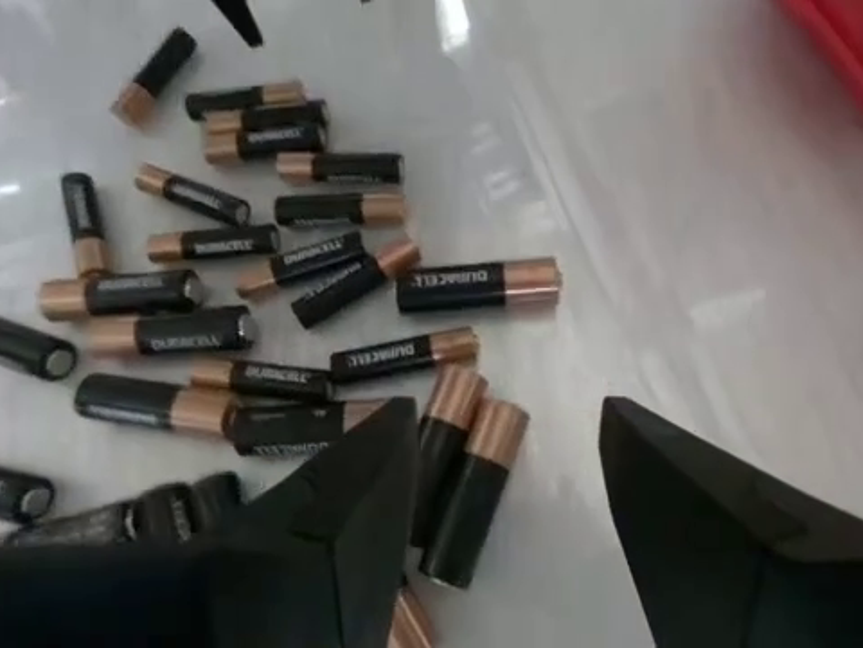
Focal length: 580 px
If the robot turned its wrist camera as little as possible so that the small battery at (189, 195) ended up dead centre, would it turn right or left?
left
In photo terms, if a rope tied to the small battery at (189, 195) is pulled rightwards, does the small battery at (189, 195) move toward the centre or away from the centre?
toward the centre
